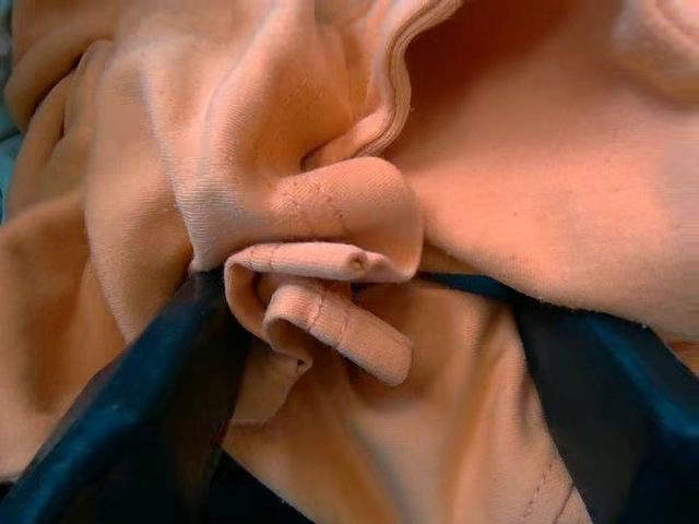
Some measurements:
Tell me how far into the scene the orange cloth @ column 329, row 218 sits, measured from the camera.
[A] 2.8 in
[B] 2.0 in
[A]
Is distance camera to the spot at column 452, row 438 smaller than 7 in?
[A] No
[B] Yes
[B]
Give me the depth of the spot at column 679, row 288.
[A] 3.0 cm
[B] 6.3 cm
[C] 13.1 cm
[B]
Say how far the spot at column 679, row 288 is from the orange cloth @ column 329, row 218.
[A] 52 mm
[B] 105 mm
[A]
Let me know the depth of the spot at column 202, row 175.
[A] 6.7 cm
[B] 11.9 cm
[A]
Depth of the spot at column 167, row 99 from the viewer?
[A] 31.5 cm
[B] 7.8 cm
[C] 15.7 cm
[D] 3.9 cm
[B]
